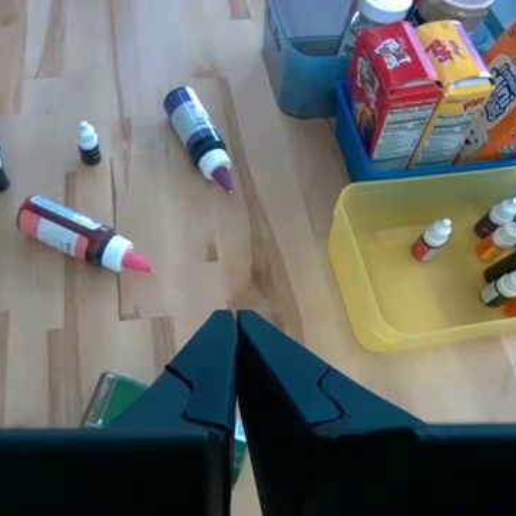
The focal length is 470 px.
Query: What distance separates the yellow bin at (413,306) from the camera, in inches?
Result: 15.2 in
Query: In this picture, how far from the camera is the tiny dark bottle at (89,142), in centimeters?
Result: 41.9 cm
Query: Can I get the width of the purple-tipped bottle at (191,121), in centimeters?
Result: 3.3 cm
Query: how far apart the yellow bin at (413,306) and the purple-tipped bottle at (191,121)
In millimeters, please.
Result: 254 mm
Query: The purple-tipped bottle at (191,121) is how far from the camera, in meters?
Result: 0.432 m
